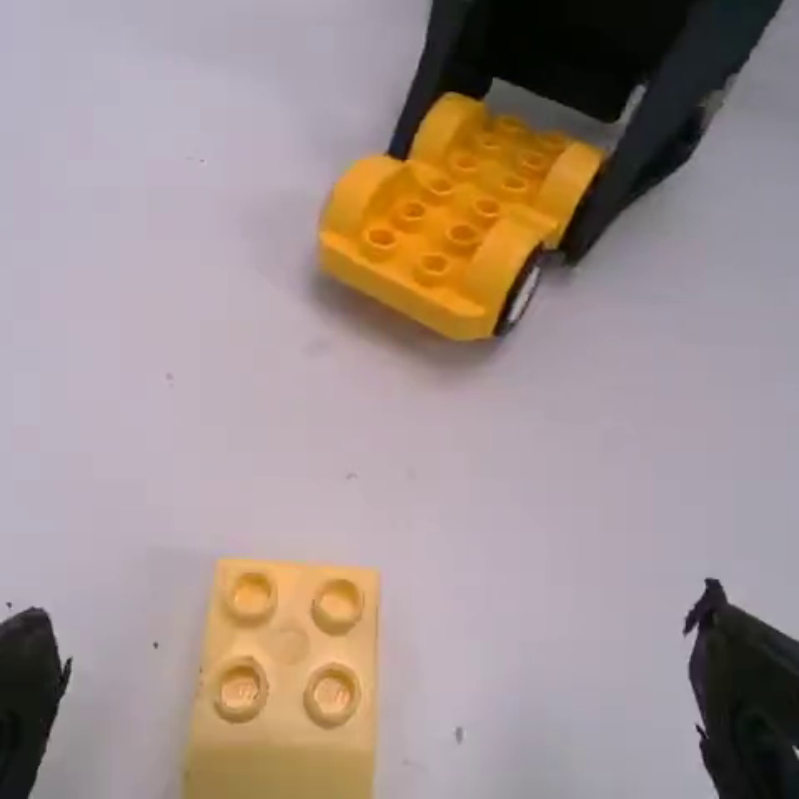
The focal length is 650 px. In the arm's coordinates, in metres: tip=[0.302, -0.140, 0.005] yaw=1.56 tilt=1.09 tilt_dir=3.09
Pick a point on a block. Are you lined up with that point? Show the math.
Block: pixel (280, 771)
Spot straight below the gripper: (366, 684)
Error right in the image ≈ -0.014 m
Error up in the image ≈ -0.014 m
Image right, in the arm's axes = (cos(yaw), sin(yaw)) = (cos(1.56), sin(1.56)) = (0.011, 1.000)
Image up, in the arm's axes = (-sin(yaw), cos(yaw)) = (-1.000, 0.011)
Move = error right · image right + error up · image up = -0.014 · (0.011, 1.000) + (-0.014) · (-1.000, 0.011) = (0.014, -0.014) m
Target = tip + move = (0.302, -0.140) + (0.014, -0.014) = (0.316, -0.154) m
Length of the move = √(0.014² + (-0.014)²) = 0.01980 m
Lined up (within 0.02 m)? 0.01980 < 0.02, so yes
